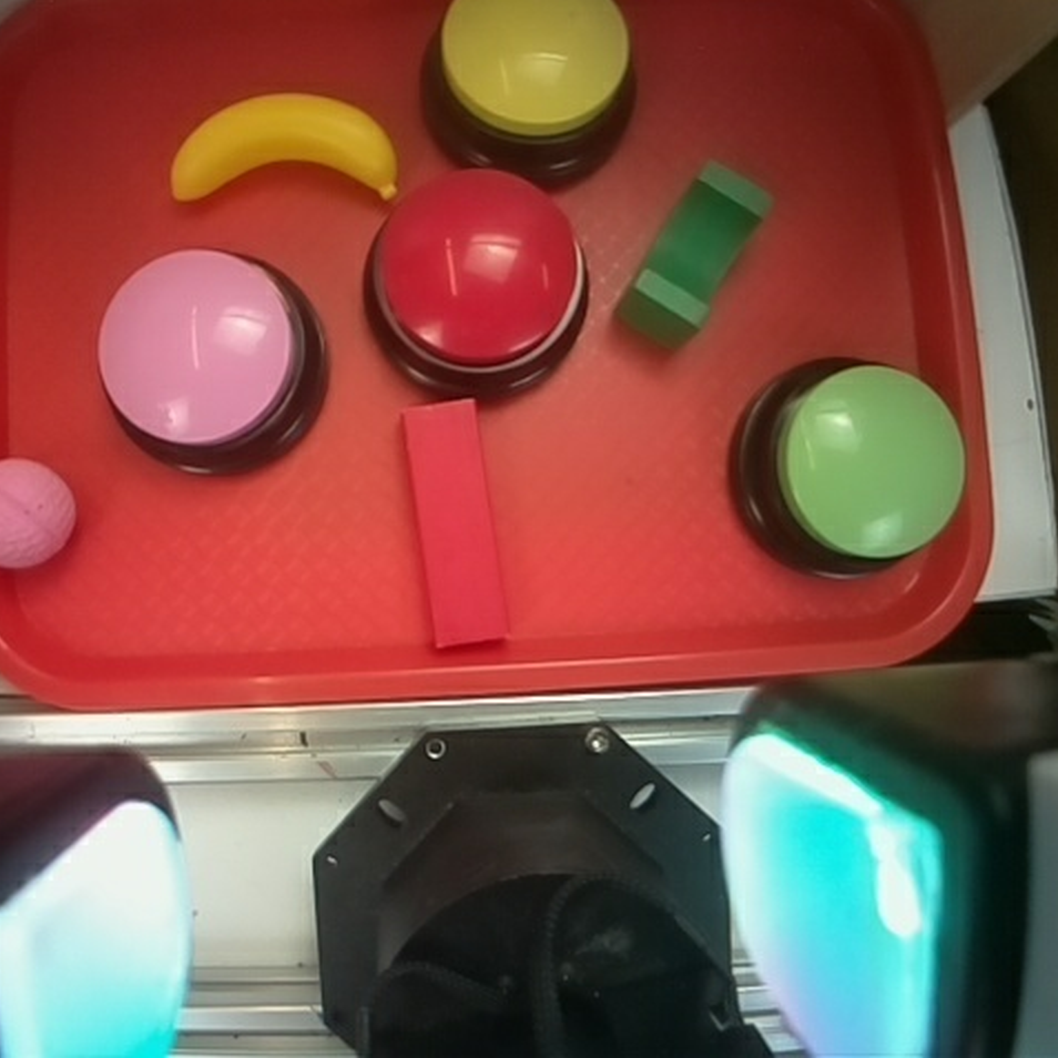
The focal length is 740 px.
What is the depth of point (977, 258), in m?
0.300
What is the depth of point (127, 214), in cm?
28.7
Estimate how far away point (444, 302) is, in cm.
25.5
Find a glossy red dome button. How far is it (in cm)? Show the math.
Pixel: (480, 271)
Edges: (380, 308), (573, 231)
Apparent size = √((573 - 380)² + (308 - 231)²) = 208 px
Real size ≈ 7.4 cm
Depth = focal length × real size / apparent size = 740 × 7.4 / 208 = 26.3 cm
